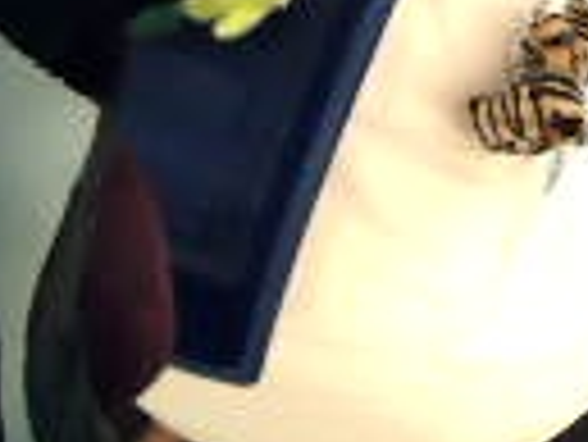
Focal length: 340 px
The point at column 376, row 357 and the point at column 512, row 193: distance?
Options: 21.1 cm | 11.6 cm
21.1 cm
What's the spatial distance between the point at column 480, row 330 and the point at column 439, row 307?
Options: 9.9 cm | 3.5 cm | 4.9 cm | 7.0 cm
7.0 cm
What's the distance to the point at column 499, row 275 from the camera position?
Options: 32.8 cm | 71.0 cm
32.8 cm
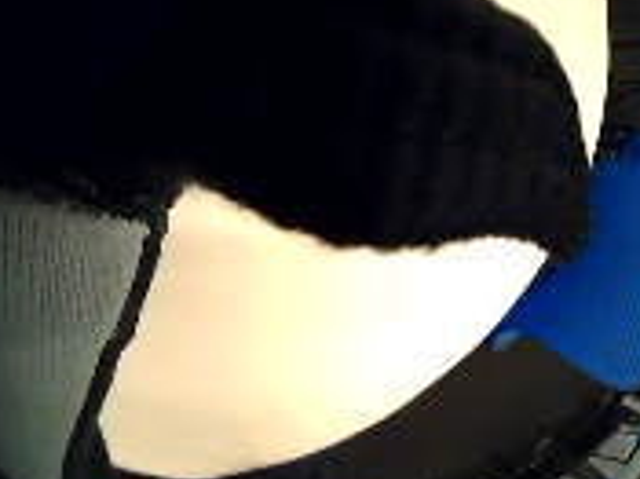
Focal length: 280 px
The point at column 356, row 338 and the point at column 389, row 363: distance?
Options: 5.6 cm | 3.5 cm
3.5 cm
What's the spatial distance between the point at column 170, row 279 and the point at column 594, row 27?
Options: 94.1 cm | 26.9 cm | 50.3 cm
50.3 cm
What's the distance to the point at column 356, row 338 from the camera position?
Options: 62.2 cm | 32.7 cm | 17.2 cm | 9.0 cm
17.2 cm
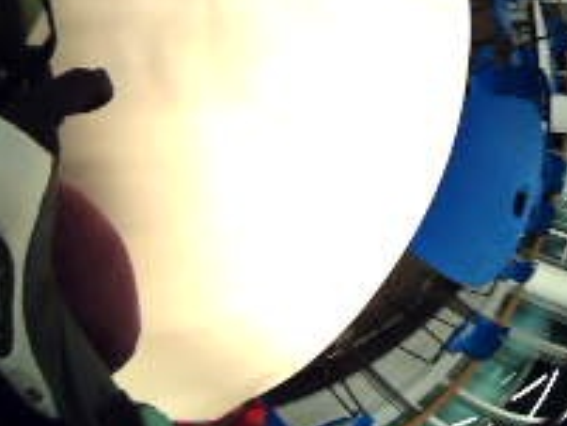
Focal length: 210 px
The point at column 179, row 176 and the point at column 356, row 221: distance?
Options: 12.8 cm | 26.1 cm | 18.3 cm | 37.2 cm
12.8 cm
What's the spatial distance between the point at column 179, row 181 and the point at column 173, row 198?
1.0 cm.
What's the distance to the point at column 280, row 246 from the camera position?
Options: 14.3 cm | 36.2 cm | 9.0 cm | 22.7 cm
14.3 cm
